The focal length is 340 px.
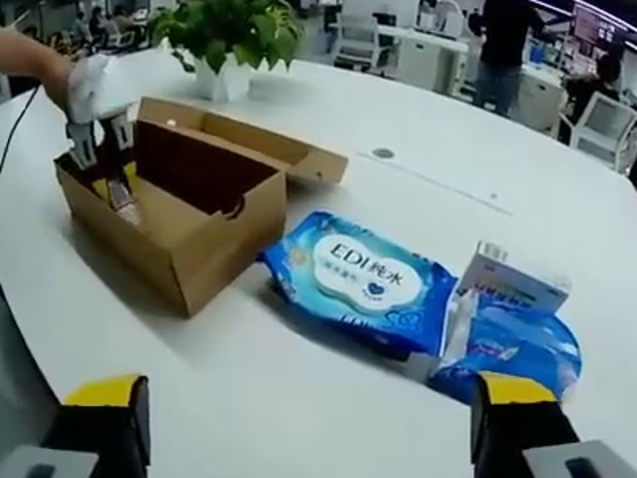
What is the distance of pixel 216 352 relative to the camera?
0.276 metres

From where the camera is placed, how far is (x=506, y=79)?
85.26 inches

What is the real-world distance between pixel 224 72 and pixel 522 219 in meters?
0.709

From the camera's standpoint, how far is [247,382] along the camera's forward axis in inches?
10.13

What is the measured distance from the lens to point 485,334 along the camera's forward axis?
0.250 meters

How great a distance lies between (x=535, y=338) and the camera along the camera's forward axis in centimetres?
23.3

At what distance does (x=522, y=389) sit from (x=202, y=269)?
26.3 cm

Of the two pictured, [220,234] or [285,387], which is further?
[220,234]

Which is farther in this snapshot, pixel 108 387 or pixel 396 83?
pixel 396 83

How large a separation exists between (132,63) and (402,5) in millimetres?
4912

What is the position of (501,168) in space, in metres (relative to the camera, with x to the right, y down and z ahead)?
(0.375, -0.142, 0.607)

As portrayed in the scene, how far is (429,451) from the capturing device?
218 millimetres

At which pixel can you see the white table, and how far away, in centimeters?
(276, 432), 22.7 centimeters

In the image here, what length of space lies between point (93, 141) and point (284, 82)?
706 millimetres

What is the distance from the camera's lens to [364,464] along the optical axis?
0.210 meters

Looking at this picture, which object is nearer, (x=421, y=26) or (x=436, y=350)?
(x=436, y=350)

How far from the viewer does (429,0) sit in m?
4.589

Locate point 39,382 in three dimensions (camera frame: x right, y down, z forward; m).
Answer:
(-0.276, 0.146, 0.226)
